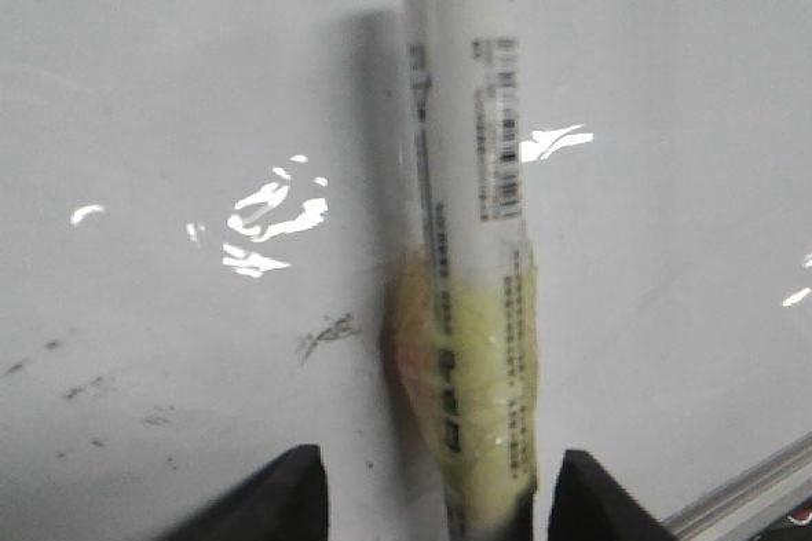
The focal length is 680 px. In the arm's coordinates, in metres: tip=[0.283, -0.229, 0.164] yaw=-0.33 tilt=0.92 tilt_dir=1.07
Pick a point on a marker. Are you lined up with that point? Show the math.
Marker: at (475, 317)
Going straight down, the gripper lands at: (439, 496)
Gap right in the image ≈ -0.003 m
Gap up in the image ≈ 0.018 m
Image right, in the arm's axes = (cos(yaw), sin(yaw)) = (cos(-0.33), sin(-0.33)) = (0.946, -0.324)
Image up, in the arm's axes = (-sin(yaw), cos(yaw)) = (0.324, 0.946)
Move = gap right · image right + gap up · image up = -0.003 · (0.946, -0.324) + 0.018 · (0.324, 0.946) = (0.003, 0.018) m
Target = tip + move = (0.283, -0.229) + (0.003, 0.018) = (0.286, -0.211) m
Distance to move = √(0.003² + 0.018²) = 0.018 m
Lined up (within 0.02 m)? 0.018 < 0.02, so yes
